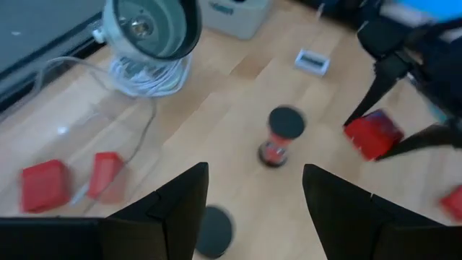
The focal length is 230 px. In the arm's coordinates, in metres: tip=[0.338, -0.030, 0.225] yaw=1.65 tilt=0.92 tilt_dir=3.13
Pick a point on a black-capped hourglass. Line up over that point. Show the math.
Black-capped hourglass: at (281, 135)
Where the gripper would land: (226, 226)
Gap right in the picture ≈ 0.062 m
Gap up in the picture ≈ 0.102 m
Picture right, in the arm's axes = (cos(yaw), sin(yaw)) = (cos(1.65), sin(1.65)) = (-0.079, 0.997)
Picture up, in the arm's axes = (-sin(yaw), cos(yaw)) = (-0.997, -0.079)
Move = gap right × picture right + gap up × picture up = 0.062 × (-0.079, 0.997) + 0.102 × (-0.997, -0.079) = (-0.107, 0.054) m
Goal = tip + move = (0.338, -0.030) + (-0.107, 0.054) = (0.231, 0.024) m
Distance to move = √((-0.107)² + 0.054²) = 0.120 m
Lined up before moving (within 0.02 m)? 0.120 ≥ 0.02, so no
